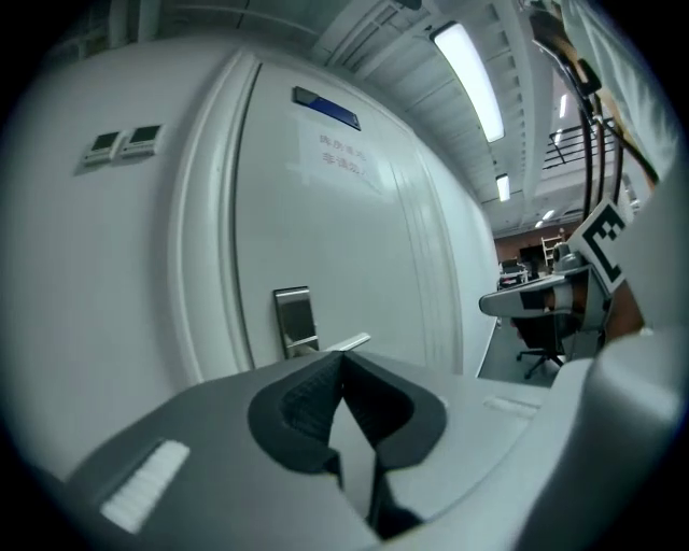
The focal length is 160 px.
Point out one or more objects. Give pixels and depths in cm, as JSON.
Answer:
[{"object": "lock plate", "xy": [293, 319], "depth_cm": 28.2}]

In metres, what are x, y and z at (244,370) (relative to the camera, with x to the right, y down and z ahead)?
(-0.164, 0.162, 0.228)

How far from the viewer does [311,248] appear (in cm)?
33.1

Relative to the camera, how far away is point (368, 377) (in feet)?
0.26

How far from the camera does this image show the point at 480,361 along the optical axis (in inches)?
47.53

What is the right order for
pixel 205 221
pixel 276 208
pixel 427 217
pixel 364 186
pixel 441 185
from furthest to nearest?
pixel 441 185
pixel 427 217
pixel 364 186
pixel 276 208
pixel 205 221

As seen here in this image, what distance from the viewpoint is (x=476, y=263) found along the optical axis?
1.31 meters

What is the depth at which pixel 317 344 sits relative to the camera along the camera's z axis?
297 mm

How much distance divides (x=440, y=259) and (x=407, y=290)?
35.6cm

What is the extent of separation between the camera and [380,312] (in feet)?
1.40

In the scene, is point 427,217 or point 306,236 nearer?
point 306,236

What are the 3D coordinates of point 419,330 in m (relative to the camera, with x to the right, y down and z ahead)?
(0.275, 0.200, 0.533)

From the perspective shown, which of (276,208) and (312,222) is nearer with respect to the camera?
(276,208)

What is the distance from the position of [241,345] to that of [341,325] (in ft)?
0.67

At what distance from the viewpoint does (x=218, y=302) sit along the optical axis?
21.9cm

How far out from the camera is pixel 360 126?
51.2cm

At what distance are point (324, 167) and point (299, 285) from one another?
1.031 feet

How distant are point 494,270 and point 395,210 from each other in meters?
3.27
